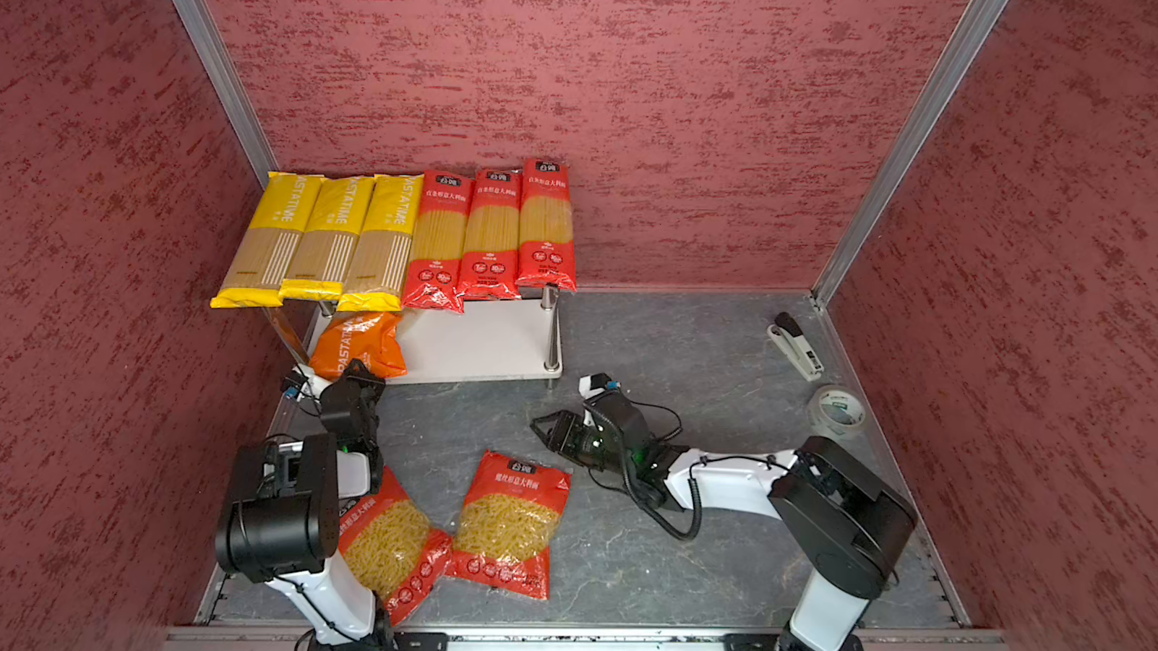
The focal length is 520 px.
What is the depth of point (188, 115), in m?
0.812
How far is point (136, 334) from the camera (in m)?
0.712
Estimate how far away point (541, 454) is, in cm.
96.7
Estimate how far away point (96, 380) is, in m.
0.648
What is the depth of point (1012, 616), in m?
0.764
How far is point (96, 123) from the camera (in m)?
0.645
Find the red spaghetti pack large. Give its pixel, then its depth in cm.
(440, 226), 80.0 cm
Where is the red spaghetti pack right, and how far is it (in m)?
(546, 260), 0.756 m
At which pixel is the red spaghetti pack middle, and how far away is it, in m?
(491, 253), 0.758 m
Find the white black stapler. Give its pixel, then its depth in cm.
(796, 347), 109.3 cm
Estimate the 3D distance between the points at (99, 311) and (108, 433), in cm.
15.3
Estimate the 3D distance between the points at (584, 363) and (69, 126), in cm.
86.1
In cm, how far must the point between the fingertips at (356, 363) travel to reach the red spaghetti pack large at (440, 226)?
31.9
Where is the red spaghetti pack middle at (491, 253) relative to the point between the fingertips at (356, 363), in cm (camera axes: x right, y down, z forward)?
26.7, -16.9, -18.8
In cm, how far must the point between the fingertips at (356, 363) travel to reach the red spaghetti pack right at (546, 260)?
42.5
